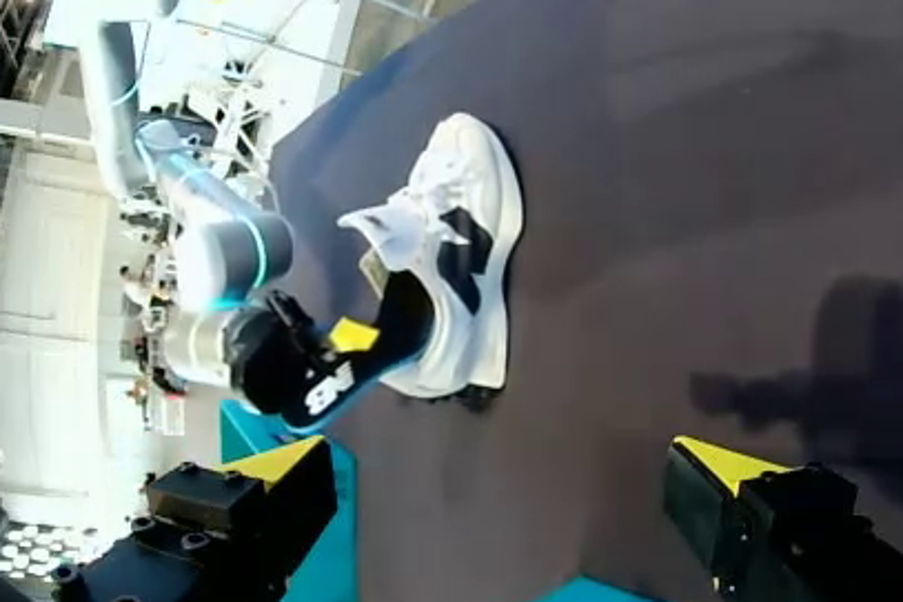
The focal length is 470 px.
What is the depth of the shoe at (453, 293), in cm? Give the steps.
Actual span ≈ 22.1 cm
Edge pixels: (416, 162), (479, 384)
Apparent span = sqrt((479 - 416)^2 + (384 - 162)^2) = 231 px
Depth = focal length * actual span / apparent span = 470 * 22.1 / 231 = 45.0 cm
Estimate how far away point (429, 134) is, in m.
0.59
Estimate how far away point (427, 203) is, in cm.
41.5
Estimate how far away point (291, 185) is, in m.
0.99
